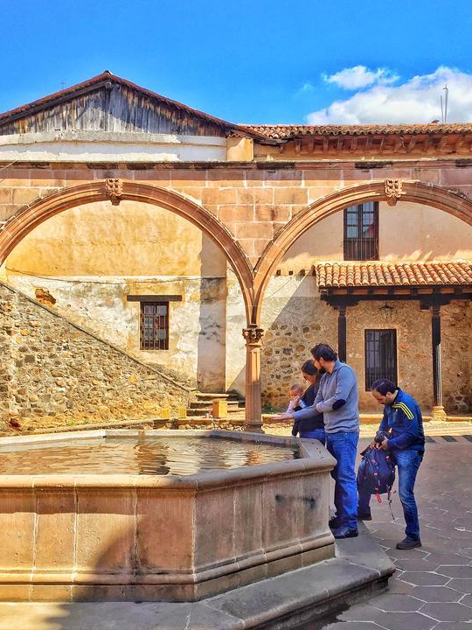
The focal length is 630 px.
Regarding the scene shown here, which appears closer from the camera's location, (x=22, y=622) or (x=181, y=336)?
(x=22, y=622)

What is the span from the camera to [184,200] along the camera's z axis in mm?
11565

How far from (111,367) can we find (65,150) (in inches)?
268

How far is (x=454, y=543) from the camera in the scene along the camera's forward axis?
5237 mm

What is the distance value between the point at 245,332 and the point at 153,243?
7.23m

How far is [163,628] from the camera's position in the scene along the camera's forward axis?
3.23 metres

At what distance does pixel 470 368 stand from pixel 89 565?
48.9 feet

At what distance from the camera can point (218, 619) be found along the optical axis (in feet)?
10.9

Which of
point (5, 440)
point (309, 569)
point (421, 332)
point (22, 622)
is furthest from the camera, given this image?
point (421, 332)

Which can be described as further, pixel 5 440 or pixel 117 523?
pixel 5 440

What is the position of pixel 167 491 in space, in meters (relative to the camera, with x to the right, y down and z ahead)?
(-0.38, 0.98, 3.55)

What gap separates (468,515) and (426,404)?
10735 millimetres

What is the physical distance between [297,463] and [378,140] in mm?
14000

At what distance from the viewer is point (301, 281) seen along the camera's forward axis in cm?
1709

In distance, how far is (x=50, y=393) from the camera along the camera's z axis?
14.6 m

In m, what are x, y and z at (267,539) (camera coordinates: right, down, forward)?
(0.20, 1.42, 4.01)

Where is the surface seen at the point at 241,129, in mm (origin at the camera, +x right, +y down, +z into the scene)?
(158, -5085, 17333)

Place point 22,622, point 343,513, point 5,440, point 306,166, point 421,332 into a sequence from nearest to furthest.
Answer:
point 22,622 < point 343,513 < point 5,440 < point 306,166 < point 421,332

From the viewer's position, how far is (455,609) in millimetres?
3809

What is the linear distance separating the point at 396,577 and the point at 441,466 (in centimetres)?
510

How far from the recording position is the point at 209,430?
6.69 meters

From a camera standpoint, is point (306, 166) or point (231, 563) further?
point (306, 166)

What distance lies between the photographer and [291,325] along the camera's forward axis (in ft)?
55.3
